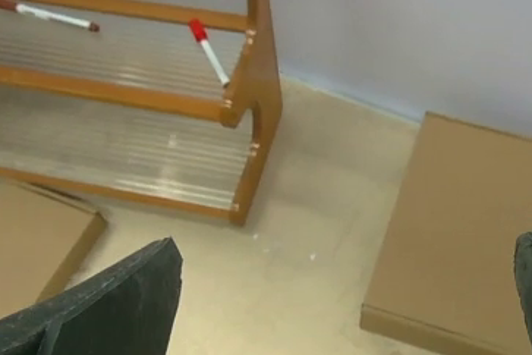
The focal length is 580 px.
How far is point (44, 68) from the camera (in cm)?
61.6
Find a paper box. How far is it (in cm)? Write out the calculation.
Position in the image: (481, 187)
Edge pixels: (444, 354), (510, 134)
Size in the image = sqrt((510 - 444)^2 + (354 - 134)^2) = 230 px
Actual size: about 26.5 cm
Depth = focal length * actual size / size in the image = 580 * 26.5 / 230 = 66.8 cm
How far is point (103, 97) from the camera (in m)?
0.578
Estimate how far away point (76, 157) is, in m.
0.728
